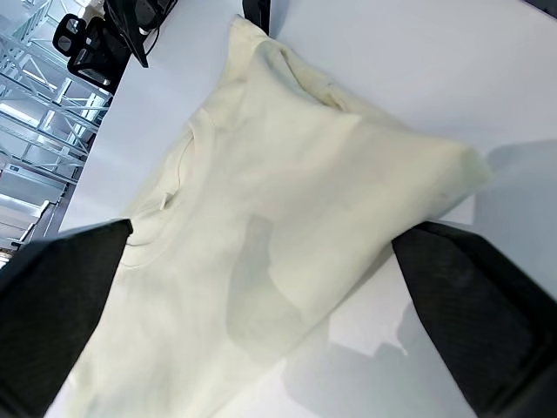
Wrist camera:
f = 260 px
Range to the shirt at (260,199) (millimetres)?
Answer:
155 mm
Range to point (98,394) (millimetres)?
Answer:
204 mm
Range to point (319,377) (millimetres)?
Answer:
104 mm
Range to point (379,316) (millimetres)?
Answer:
97 mm
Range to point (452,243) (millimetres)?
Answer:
62 mm
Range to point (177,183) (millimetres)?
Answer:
252 mm
